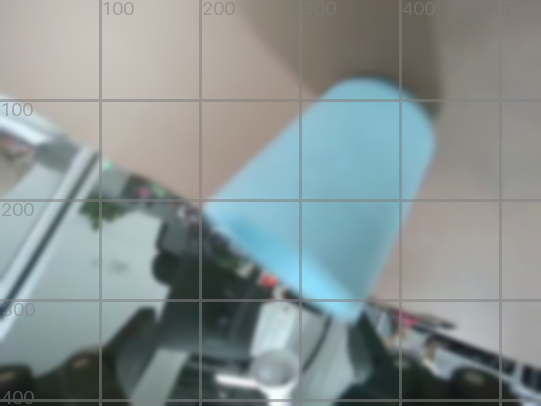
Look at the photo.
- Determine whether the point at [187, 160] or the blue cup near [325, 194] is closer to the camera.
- The blue cup near [325, 194] is nearer the lens.
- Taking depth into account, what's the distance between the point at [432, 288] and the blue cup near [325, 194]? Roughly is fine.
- My estimate is 460 mm.
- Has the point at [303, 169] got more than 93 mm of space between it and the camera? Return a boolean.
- True
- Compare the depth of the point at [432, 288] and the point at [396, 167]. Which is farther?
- I think the point at [432, 288].
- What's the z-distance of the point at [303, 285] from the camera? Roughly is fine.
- 120 mm, roughly.
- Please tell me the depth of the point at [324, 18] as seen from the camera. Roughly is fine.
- The point at [324, 18] sits about 120 mm away.
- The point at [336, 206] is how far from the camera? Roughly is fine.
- Close to 112 mm.
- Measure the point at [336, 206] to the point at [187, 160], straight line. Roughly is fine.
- Just about 301 mm.
